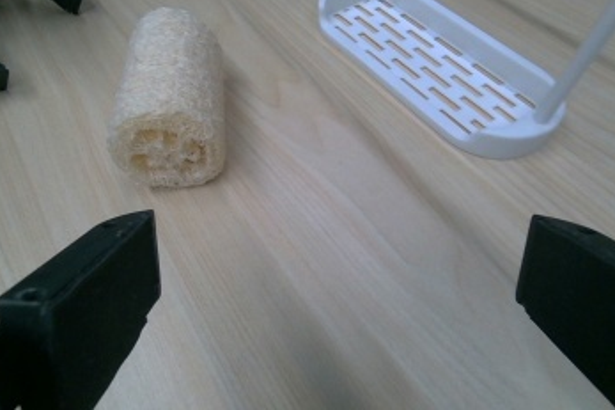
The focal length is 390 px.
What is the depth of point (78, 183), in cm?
19.4
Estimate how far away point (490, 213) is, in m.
0.179
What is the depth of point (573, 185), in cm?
18.7
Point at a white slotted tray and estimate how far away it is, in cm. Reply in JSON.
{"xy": [465, 82], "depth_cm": 22.4}
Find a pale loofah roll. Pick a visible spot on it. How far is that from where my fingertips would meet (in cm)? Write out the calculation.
Where the fingertips would meet: at (329, 219), depth ≈ 11.2 cm
Pale loofah roll: at (167, 134), depth ≈ 16.3 cm
Forward = object depth - fingertip depth = 16.3 - 11.2 = 5.1 cm
Right of the fingertips ≈ -6.5 cm
Down from the fingertips ≈ -3.3 cm
Total distance = √(forward² + right² + down²) = √(5.1² + (-6.5)² + (-3.3)²) = 8.9 cm
